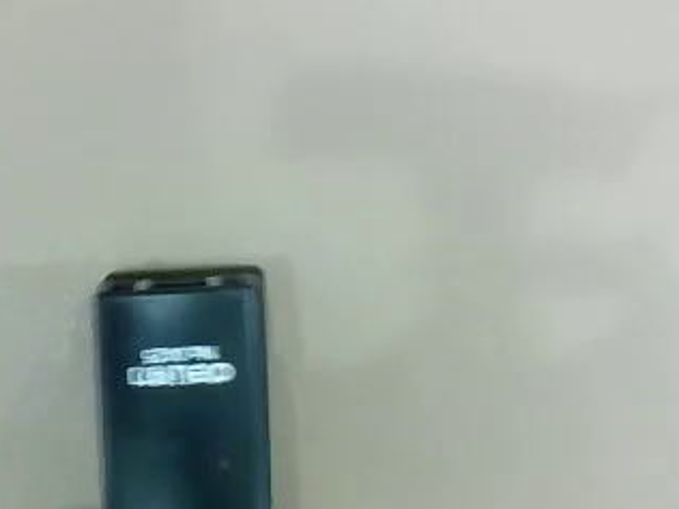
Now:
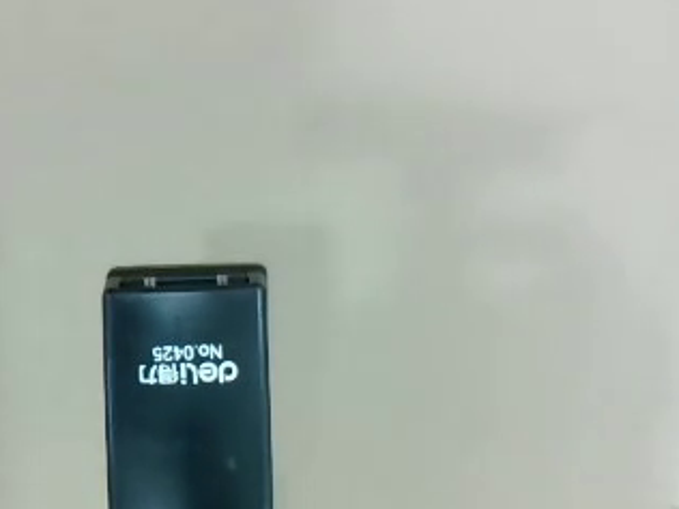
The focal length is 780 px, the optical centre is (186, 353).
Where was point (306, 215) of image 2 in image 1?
[296, 292]
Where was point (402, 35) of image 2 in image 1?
[411, 4]
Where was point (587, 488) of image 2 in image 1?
out of view
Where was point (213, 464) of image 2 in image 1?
moved
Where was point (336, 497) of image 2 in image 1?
out of view
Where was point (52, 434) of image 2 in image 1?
out of view
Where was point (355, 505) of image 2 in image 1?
out of view
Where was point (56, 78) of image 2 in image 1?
out of view
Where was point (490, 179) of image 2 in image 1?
[564, 205]
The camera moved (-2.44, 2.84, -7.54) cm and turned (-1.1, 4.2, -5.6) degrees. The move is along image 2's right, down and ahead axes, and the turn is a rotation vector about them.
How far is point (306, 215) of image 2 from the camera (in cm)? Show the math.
In image 1: (296, 292)
Lens distortion: small
With the camera's turn undone = (296, 292) rotated by (1.1, -4.2, 5.6) degrees = (244, 286)
Shift in y = 286 − 215 = 71 px
Pixels from centre = 286 − 353 = -67 px
Depth = (focal length × move down − pixels from centre × move ahead) / shift = (780 × 2.84 − (-67) × (-7.54)) / 71 = (2215.2 − 505.18) / 71 = 1710.02 / 71 = 24.1 cm
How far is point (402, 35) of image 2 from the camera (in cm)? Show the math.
In image 1: (411, 4)
Lens distortion: too large to triangulate
Depth ≈ 22.3 cm
